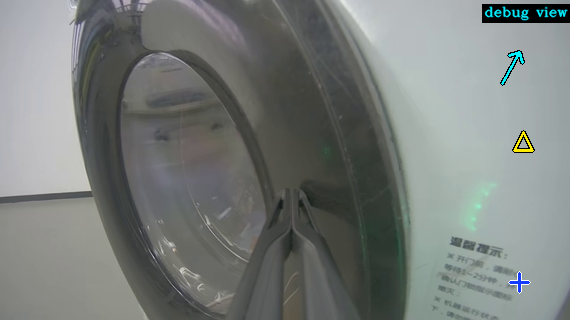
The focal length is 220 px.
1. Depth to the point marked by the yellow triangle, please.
63 mm
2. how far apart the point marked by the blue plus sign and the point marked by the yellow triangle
48 mm
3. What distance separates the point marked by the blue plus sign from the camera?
68 mm
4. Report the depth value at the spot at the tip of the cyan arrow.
59 mm
